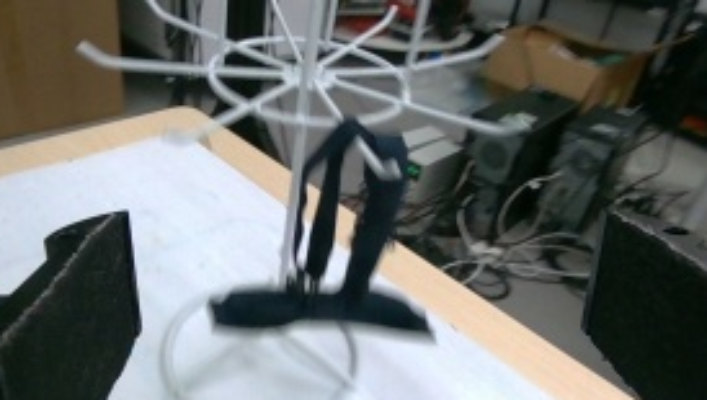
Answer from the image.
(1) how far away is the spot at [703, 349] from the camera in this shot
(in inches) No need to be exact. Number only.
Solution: 3
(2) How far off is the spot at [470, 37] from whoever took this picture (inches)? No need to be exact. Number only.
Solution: 128
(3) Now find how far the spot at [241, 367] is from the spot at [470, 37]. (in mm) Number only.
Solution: 3135
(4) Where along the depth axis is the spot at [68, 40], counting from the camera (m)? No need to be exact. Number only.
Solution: 1.84
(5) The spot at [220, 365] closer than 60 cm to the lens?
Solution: Yes.
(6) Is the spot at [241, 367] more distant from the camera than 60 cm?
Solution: No.
